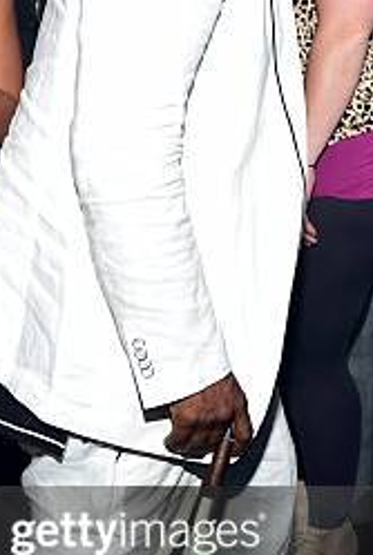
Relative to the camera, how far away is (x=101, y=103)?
1989 mm

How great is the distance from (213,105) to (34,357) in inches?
16.2

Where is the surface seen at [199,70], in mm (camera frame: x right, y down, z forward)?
(17, -269, 2149)

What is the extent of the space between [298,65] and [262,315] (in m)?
0.35

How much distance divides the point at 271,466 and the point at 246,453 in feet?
0.64

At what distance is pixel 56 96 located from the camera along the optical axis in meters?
2.16

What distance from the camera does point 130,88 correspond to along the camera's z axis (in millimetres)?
1978

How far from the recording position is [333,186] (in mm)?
3273

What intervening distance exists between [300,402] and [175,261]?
4.65ft

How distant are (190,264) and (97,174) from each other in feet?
0.54

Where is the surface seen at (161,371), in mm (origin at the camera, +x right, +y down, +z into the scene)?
(-31, 118, 2074)

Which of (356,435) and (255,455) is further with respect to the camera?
(356,435)

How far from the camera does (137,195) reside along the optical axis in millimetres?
1994

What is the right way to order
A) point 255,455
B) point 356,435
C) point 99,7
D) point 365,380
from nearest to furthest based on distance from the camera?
point 99,7 → point 255,455 → point 356,435 → point 365,380

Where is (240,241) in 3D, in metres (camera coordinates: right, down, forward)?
(0.07, -0.05, 2.22)

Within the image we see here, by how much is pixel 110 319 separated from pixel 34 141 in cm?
26

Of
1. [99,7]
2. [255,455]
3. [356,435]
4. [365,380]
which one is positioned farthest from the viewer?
[365,380]

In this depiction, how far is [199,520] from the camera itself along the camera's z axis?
2580 mm

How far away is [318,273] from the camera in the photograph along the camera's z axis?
3281mm

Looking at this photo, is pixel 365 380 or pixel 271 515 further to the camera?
pixel 365 380

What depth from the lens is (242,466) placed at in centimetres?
251

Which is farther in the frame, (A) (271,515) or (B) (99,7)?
(A) (271,515)

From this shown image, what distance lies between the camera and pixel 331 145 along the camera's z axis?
3.28 m
